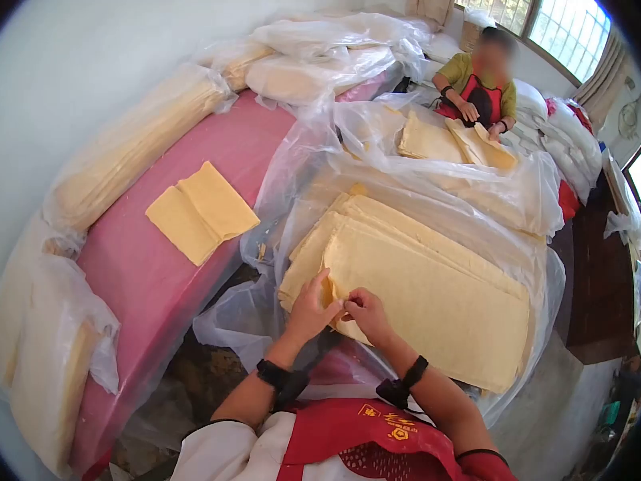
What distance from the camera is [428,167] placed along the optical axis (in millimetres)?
712

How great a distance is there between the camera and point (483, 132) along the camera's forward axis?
875 millimetres

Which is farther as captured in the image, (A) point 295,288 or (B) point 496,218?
(B) point 496,218

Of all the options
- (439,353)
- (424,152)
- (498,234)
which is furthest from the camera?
(424,152)

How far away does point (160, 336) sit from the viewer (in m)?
0.450

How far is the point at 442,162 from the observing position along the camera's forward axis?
708 millimetres

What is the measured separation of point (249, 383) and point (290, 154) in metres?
0.559

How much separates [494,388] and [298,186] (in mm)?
835

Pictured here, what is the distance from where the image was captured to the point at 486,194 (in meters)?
0.749

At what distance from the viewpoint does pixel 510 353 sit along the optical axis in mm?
493

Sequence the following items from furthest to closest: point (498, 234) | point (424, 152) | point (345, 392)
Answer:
1. point (424, 152)
2. point (498, 234)
3. point (345, 392)

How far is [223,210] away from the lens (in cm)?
55.5

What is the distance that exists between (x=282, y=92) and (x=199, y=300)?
709mm

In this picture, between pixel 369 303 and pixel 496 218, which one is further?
pixel 496 218

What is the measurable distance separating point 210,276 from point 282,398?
0.345 m

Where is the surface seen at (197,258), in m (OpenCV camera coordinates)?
(-0.280, 0.040, 0.507)

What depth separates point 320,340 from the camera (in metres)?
0.547

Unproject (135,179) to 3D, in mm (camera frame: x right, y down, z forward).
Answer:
(-596, -203, 613)

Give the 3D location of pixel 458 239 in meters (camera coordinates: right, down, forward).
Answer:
(0.457, -0.004, 0.721)

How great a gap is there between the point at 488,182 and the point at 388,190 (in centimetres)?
44.3

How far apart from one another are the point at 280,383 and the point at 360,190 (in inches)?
22.42

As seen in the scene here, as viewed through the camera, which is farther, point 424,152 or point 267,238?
point 424,152

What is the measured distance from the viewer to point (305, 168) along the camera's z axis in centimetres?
70.6
